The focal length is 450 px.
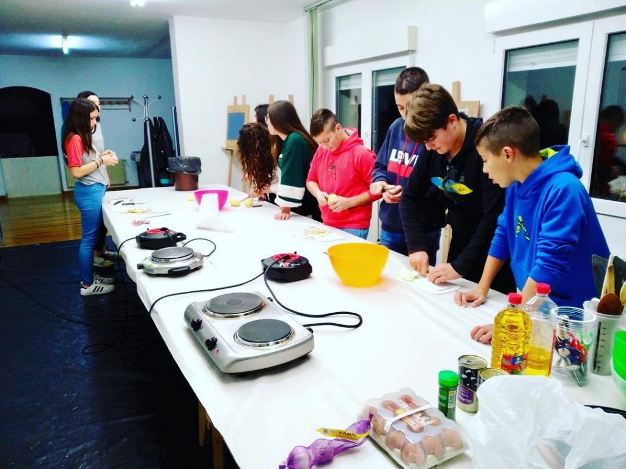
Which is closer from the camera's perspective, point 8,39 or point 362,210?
point 362,210

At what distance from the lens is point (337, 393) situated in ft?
2.98

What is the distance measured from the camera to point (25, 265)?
4.09 meters

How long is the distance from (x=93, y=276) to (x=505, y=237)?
10.0 ft

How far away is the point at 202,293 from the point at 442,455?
948 mm

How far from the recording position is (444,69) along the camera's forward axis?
11.1ft

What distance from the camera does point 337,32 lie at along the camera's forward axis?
460 cm

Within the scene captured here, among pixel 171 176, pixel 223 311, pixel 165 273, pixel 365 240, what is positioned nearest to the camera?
pixel 223 311

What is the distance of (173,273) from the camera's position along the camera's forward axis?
1611 mm

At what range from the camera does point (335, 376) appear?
0.97 metres

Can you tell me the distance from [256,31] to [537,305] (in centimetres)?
531

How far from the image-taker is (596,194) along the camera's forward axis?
8.66ft

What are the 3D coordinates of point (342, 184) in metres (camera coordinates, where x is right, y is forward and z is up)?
(0.15, 2.36, 0.26)

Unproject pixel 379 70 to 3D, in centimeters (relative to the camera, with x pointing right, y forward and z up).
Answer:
(61, 416, 150)

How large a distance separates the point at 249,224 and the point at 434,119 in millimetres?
1256

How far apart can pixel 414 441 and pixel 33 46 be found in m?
8.28

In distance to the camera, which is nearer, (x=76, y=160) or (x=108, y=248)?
(x=76, y=160)

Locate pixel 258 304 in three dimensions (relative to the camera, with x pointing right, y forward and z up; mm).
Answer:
(-142, 1179, -181)

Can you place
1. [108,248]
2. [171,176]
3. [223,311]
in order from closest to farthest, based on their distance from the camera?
[223,311] → [108,248] → [171,176]

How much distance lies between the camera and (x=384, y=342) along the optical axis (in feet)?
3.64

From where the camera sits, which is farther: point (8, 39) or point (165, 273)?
point (8, 39)

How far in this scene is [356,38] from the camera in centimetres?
426

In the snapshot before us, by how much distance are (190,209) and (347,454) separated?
2.36m
